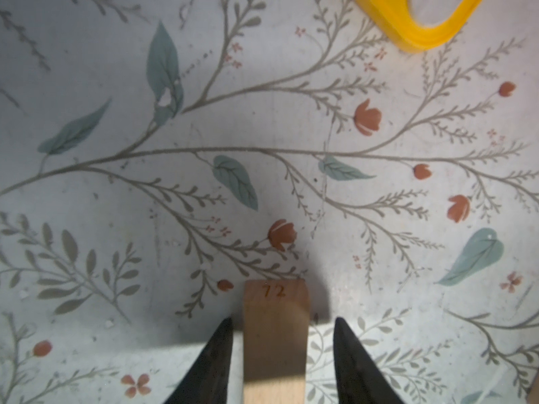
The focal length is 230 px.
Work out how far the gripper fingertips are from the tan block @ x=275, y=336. 0.4 in.
